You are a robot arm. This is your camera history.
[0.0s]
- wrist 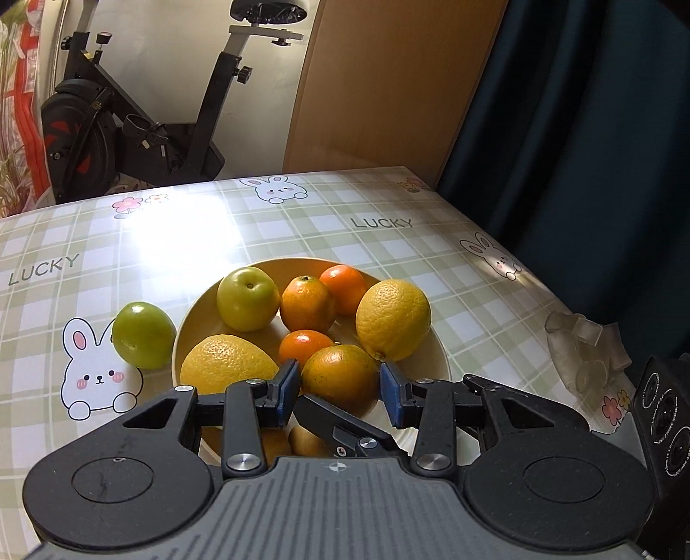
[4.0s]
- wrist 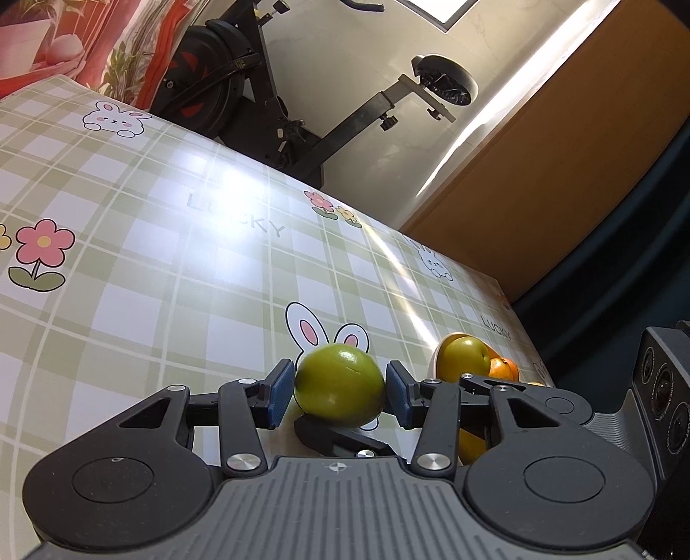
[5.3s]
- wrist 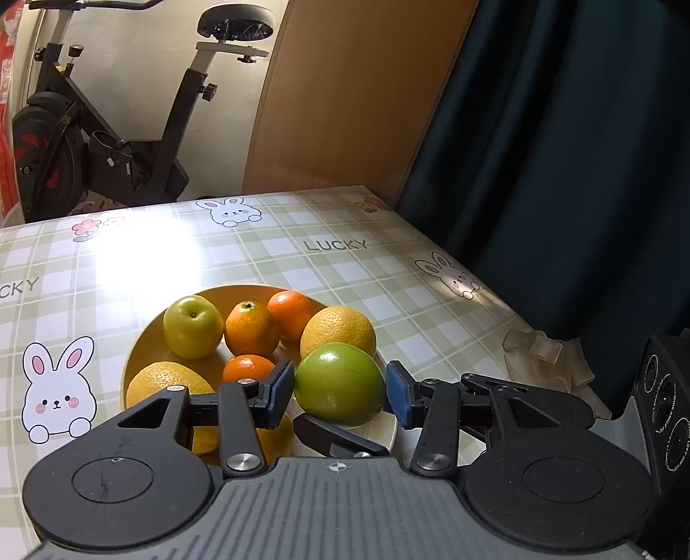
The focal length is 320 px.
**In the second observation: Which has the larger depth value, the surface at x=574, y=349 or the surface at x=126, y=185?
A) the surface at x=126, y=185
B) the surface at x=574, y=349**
B)

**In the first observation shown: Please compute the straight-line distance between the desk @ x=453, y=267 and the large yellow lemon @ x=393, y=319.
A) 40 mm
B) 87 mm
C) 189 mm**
C)

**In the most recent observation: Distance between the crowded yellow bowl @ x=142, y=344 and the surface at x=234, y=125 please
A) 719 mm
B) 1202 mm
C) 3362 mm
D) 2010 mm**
B)

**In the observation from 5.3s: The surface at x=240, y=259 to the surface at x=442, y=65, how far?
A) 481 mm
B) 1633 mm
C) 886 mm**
A)

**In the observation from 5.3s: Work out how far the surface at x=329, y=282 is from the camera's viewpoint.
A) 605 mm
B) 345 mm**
B)

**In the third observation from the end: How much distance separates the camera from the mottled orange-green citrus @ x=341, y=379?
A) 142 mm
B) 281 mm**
A)

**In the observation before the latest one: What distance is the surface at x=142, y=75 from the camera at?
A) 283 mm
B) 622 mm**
B)

